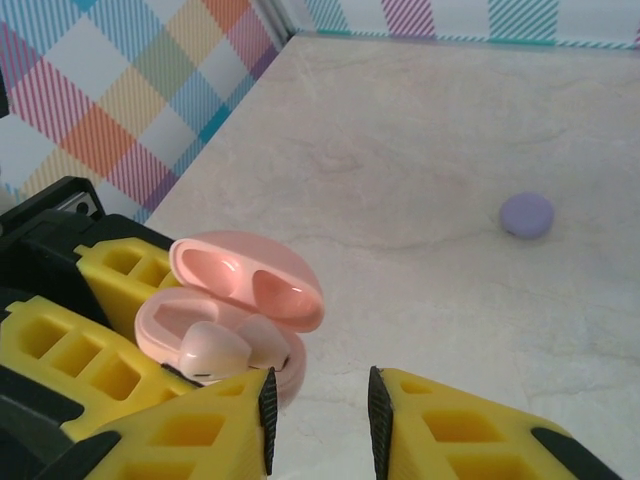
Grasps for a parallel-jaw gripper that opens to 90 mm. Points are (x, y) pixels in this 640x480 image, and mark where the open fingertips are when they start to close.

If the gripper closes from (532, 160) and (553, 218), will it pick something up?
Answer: No

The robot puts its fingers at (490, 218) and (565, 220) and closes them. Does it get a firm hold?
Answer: Yes

